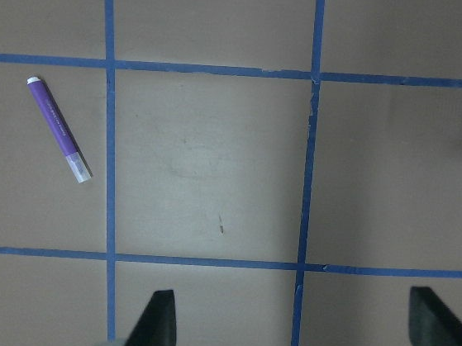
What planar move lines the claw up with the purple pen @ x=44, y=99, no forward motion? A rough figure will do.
left by 27 cm, then up by 9 cm

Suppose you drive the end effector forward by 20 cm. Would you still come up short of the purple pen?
yes

